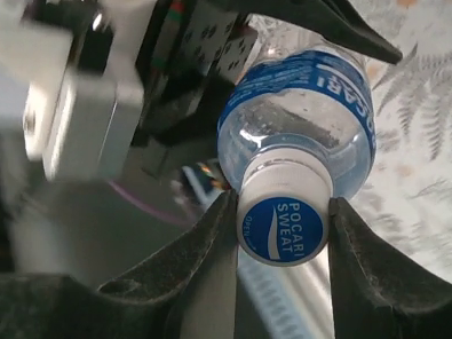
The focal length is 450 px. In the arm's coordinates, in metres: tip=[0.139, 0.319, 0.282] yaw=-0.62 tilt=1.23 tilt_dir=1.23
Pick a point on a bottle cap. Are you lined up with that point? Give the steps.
Bottle cap: pixel (280, 226)
Going straight down, the gripper lands at: (286, 204)
Offset right in the picture ~ 0.010 m
Offset up in the picture ~ -0.009 m
Picture right, in the arm's axes = (cos(yaw), sin(yaw)) = (cos(-0.62), sin(-0.62)) = (0.814, -0.581)
Picture up, in the arm's axes = (-sin(yaw), cos(yaw)) = (0.581, 0.814)
Move = offset right * picture right + offset up * picture up = 0.010 * (0.814, -0.581) + (-0.009) * (0.581, 0.814) = (0.003, -0.013) m
New position = tip + move = (0.139, 0.319) + (0.003, -0.013) = (0.142, 0.306) m
Distance to move = sqrt(0.003**2 + (-0.013)**2) = 0.013 m
Lined up (within 0.02 m)? 0.013 < 0.02, so yes
